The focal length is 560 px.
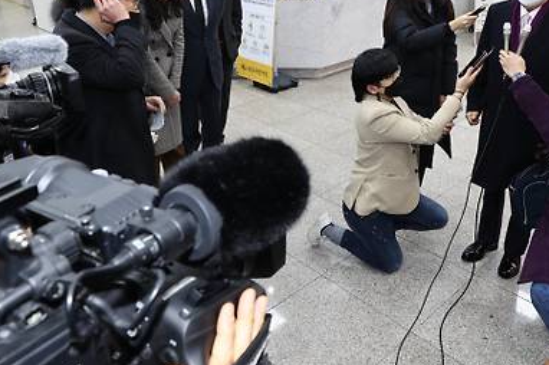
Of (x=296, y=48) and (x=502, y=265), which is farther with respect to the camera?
(x=296, y=48)

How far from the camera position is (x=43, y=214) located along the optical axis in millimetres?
692

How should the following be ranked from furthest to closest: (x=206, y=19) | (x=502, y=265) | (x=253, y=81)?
(x=253, y=81)
(x=206, y=19)
(x=502, y=265)

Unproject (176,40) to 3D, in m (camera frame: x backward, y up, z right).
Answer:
(-3.09, 0.80, -0.56)

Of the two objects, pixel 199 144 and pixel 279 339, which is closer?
pixel 279 339

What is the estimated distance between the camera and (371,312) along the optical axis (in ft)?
8.06

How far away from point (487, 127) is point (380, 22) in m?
3.76

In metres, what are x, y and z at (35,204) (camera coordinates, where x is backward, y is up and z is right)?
(-0.70, -0.03, -0.30)

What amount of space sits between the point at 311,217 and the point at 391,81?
3.65 feet

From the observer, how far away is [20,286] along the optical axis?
573mm

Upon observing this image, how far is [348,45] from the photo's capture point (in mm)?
5714

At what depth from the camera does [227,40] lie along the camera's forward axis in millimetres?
3590

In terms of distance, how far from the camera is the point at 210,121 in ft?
11.7

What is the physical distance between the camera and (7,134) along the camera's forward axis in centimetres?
159

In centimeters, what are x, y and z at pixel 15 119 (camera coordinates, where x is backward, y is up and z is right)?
(-156, 18, -74)

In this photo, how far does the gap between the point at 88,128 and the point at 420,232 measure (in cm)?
180

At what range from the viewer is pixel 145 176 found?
2.43m

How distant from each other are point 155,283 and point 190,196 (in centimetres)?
12

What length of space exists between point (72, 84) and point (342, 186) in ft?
6.82

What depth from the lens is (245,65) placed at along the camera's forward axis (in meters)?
5.37

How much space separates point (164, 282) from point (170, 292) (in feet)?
0.08

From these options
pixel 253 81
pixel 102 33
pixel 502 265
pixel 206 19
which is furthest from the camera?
pixel 253 81

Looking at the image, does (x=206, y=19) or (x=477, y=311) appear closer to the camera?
(x=477, y=311)
